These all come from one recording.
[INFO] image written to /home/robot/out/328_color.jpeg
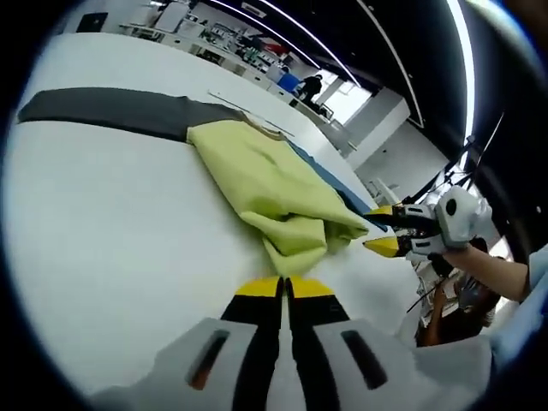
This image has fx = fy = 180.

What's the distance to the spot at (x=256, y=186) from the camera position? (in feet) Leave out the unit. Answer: 0.6
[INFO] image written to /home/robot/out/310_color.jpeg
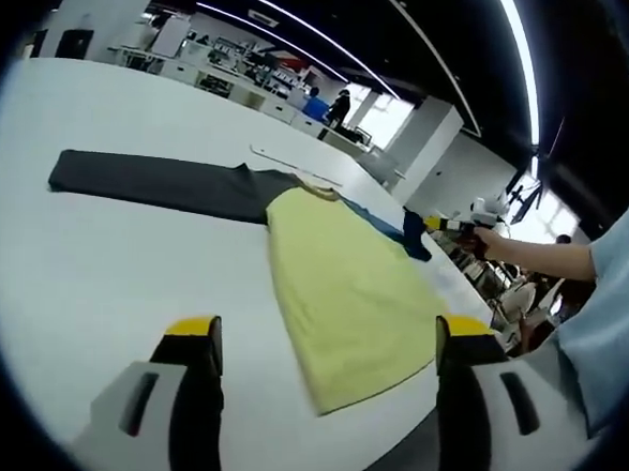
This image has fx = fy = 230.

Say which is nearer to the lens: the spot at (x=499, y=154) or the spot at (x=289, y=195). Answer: spot at (x=289, y=195)
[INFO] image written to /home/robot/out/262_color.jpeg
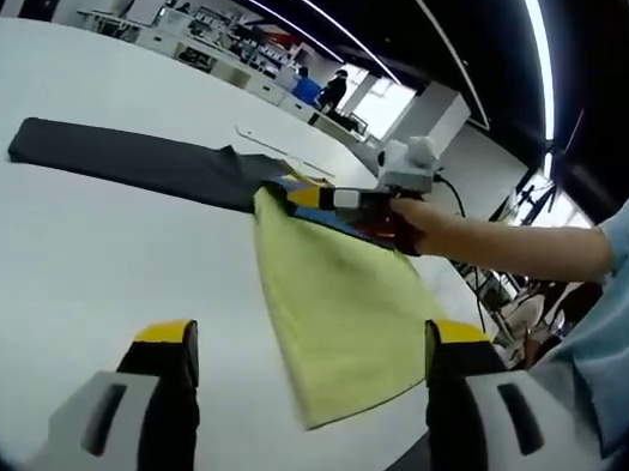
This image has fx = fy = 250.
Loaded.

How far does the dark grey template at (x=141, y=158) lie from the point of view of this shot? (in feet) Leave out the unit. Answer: 0.8
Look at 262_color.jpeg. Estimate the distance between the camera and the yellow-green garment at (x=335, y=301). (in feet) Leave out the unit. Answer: 0.9
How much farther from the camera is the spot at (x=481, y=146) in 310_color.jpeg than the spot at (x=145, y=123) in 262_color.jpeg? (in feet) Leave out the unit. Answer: 11.3
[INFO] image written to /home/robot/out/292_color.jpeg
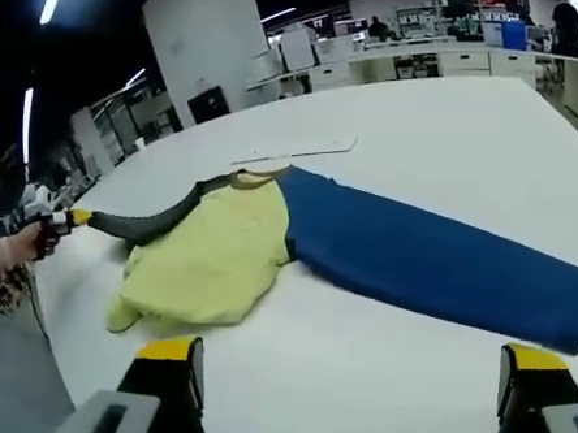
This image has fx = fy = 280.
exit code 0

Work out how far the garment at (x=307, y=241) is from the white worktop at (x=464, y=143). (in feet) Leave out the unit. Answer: 1.0
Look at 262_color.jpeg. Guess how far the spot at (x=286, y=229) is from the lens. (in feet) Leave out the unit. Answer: 1.0
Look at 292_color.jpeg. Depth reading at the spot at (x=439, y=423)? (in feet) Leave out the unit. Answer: 0.4
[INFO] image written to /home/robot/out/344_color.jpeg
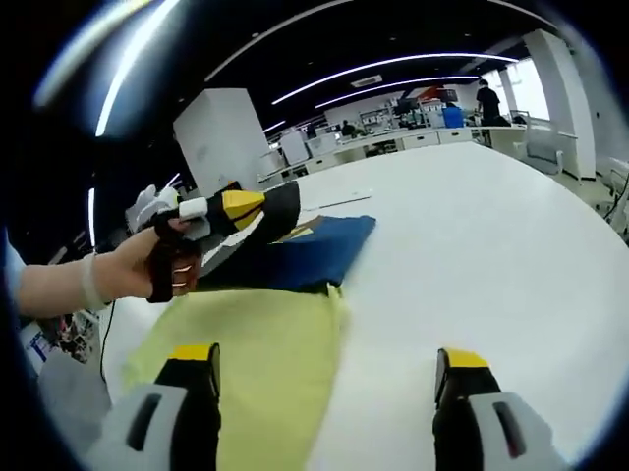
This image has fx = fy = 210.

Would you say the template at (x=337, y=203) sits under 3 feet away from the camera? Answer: Yes.
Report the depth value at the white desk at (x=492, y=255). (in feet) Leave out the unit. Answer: 0.5
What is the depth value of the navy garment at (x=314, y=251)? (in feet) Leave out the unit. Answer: 0.9
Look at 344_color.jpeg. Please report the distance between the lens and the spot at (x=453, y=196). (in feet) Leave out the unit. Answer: 0.9
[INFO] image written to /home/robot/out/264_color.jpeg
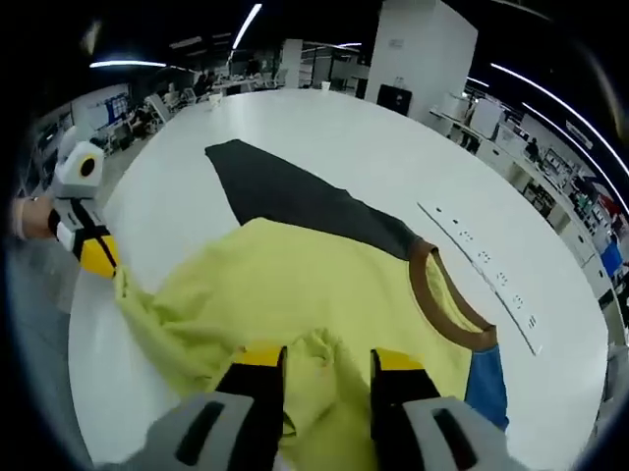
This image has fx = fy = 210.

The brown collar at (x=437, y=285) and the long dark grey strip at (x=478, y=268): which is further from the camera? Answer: long dark grey strip
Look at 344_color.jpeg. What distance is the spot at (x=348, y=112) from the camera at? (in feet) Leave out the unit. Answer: 16.8
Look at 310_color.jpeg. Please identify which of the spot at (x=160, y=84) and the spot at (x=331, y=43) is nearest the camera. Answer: spot at (x=160, y=84)
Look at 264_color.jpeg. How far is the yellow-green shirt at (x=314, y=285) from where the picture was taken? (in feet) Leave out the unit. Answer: 0.6
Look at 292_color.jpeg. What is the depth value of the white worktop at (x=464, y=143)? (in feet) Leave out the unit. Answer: 1.2
